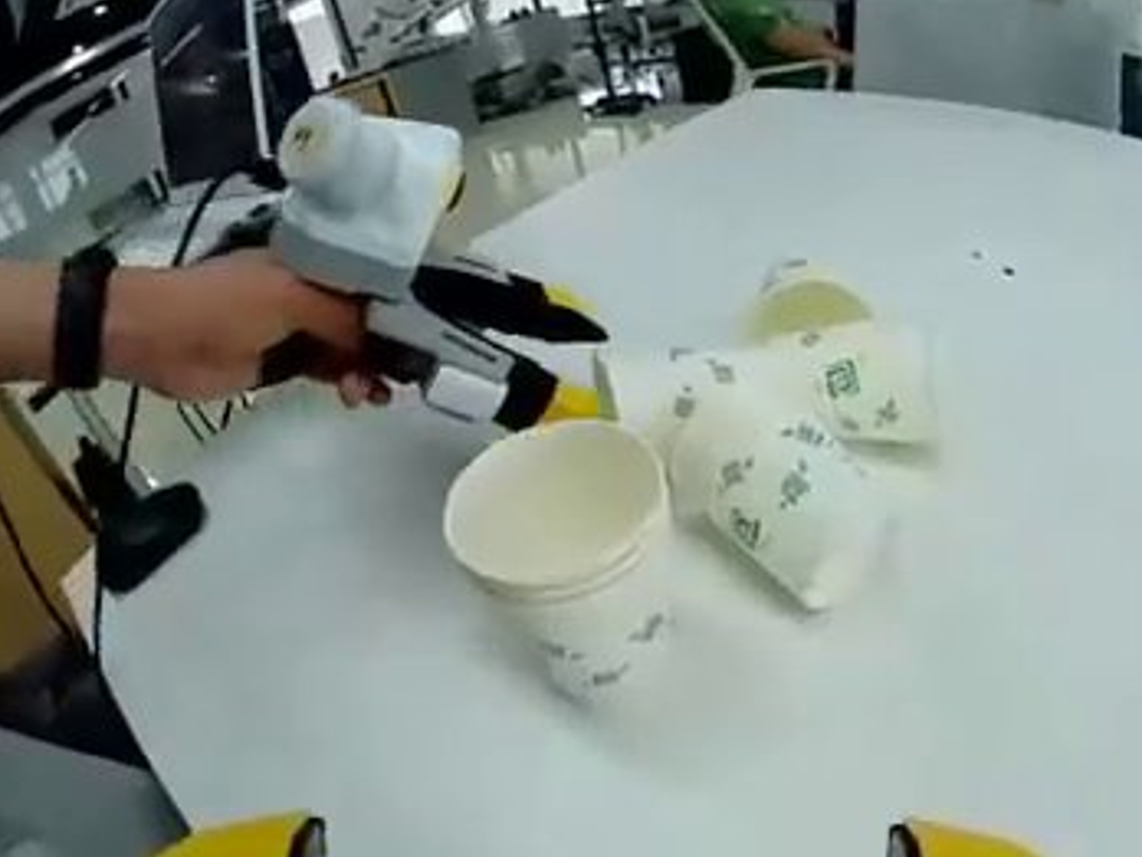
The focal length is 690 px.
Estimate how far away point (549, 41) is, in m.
4.194
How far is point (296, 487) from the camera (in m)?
0.429
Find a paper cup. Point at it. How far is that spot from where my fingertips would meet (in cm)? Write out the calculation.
Where the fingertips would meet: pixel (657, 770), depth: about 12.8 cm
Paper cup: pixel (762, 471), depth: about 26.5 cm
Ahead = object depth - fingertip depth = 26.5 - 12.8 = 13.7 cm
Right of the fingertips: about 5.3 cm
Down from the fingertips: about -6.2 cm
Total distance = sqrt(ahead^2 + right^2 + down^2) = sqrt(13.7^2 + 5.3^2 + (-6.2)^2) = 15.9 cm
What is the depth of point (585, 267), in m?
0.574
